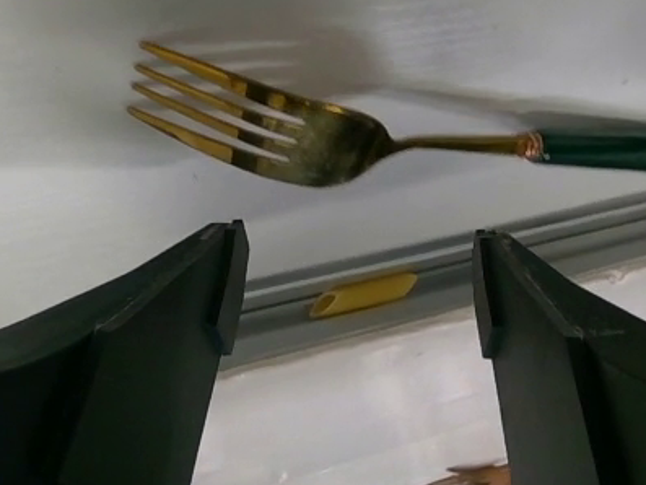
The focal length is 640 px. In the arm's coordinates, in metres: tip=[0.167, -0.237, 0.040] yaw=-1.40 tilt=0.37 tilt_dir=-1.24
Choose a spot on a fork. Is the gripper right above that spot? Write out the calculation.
Fork: at (303, 140)
Going straight down, the gripper lands at: (316, 151)
Offset right in the picture ≈ -0.006 m
Offset up in the picture ≈ 0.021 m
Picture right, in the arm's axes = (cos(yaw), sin(yaw)) = (cos(-1.40), sin(-1.40)) = (0.170, -0.985)
Picture up, in the arm's axes = (-sin(yaw), cos(yaw)) = (0.985, 0.170)
Move = offset right * picture right + offset up * picture up = -0.006 * (0.170, -0.985) + 0.021 * (0.985, 0.170) = (0.020, 0.009) m
New position = tip + move = (0.167, -0.237) + (0.020, 0.009) = (0.187, -0.228) m
Distance to move = sqrt(0.020^2 + 0.009^2) = 0.022 m
Lined up (within 0.02 m)? 0.022 >= 0.02, so no
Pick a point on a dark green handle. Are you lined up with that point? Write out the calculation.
Dark green handle: at (578, 148)
Going straight down, the gripper lands at: (316, 151)
Offset right in the picture ≈ 0.077 m
Offset up in the picture ≈ -0.014 m
Picture right, in the arm's axes = (cos(yaw), sin(yaw)) = (cos(-1.40), sin(-1.40)) = (0.170, -0.985)
Picture up, in the arm's axes = (-sin(yaw), cos(yaw)) = (0.985, 0.170)
Move = offset right * picture right + offset up * picture up = 0.077 * (0.170, -0.985) + (-0.014) * (0.985, 0.170) = (-0.001, -0.078) m
New position = tip + move = (0.167, -0.237) + (-0.001, -0.078) = (0.166, -0.315) m
Distance to move = sqrt((-0.001)^2 + (-0.078)^2) = 0.078 m
Lined up (within 0.02 m)? 0.078 >= 0.02, so no
